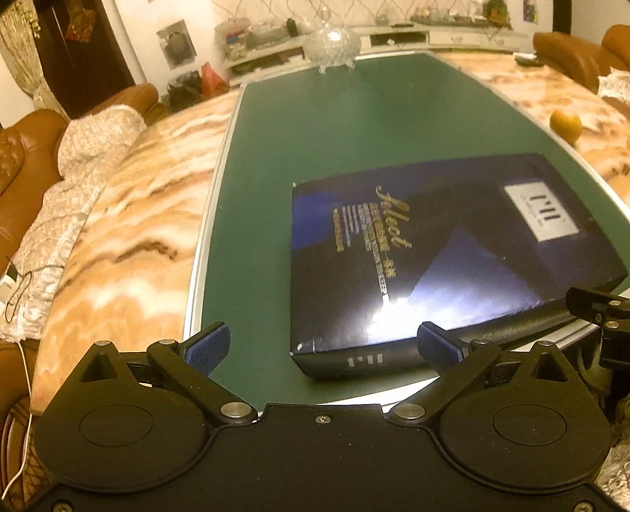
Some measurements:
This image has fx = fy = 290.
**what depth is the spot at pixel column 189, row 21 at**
Estimated at 146.1 cm.

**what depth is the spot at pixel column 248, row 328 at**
Estimated at 25.3 cm.

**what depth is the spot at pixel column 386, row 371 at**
Estimated at 20.3 cm.

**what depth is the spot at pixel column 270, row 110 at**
Estimated at 55.2 cm.

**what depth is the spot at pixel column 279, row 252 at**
Estimated at 30.3 cm.

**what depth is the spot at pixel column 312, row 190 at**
Estimated at 25.9 cm.

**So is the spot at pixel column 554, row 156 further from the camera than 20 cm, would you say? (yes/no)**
Yes

